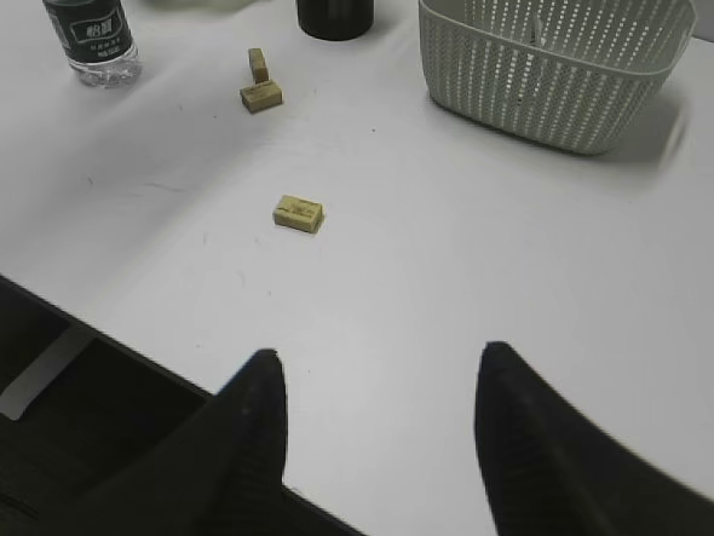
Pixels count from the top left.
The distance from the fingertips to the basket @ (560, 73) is 38.2 cm.
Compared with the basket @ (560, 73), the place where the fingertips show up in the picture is lower.
